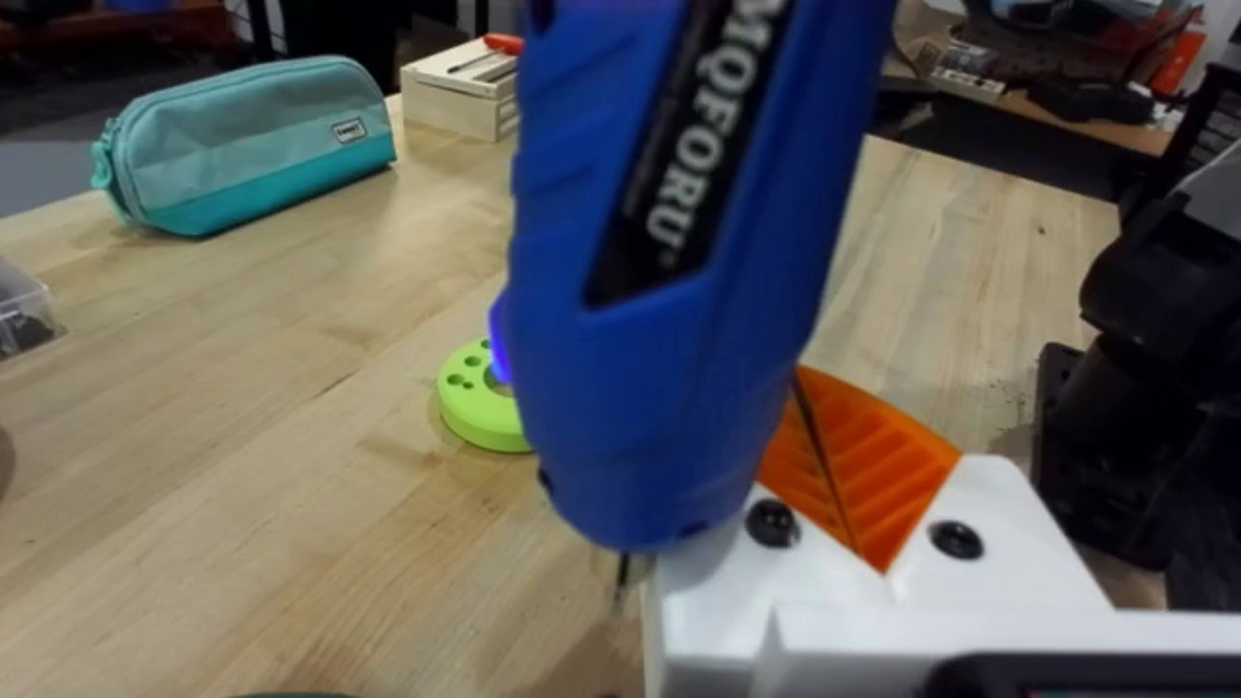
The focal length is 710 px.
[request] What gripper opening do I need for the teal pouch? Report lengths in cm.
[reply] Something like 10.8 cm.
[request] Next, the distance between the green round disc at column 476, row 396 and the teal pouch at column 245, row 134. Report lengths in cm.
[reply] Around 30.7 cm, point to point.
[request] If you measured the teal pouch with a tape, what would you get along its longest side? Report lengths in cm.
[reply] Estimated 22.7 cm.
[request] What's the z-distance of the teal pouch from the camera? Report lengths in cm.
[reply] Around 52.9 cm.
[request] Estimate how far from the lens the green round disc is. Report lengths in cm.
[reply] 39.2 cm or so.
